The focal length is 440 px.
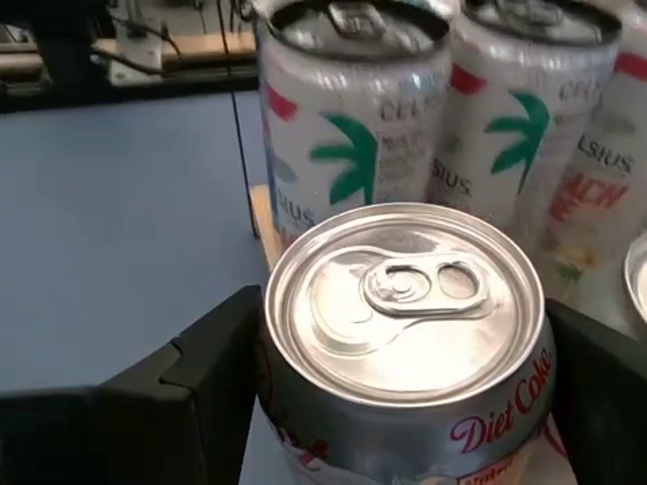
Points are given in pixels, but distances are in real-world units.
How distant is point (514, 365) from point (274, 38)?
0.103 meters

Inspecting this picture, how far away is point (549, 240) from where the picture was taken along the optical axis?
21.7 cm

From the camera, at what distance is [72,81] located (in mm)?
481

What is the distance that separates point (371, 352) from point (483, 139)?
0.102m

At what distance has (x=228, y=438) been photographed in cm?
8.2

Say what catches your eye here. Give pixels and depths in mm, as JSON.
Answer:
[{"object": "Diet Coke can", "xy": [403, 342], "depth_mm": 78}]

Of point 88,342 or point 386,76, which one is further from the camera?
point 88,342

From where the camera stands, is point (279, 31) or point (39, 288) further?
point (39, 288)

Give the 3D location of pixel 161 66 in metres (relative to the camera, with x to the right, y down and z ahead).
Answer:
(-0.184, -0.202, 0.520)

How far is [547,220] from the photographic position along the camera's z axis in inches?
8.39

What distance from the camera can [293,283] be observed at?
3.57 inches

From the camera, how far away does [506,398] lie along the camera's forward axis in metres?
0.072

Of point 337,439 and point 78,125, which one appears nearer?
point 337,439

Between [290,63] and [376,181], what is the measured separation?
0.042 m

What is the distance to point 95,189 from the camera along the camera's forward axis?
395 millimetres

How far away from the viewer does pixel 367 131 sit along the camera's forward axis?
0.400 feet

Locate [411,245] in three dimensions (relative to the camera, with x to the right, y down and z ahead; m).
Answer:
(0.020, 0.001, 0.095)

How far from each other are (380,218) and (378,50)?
1.96 inches
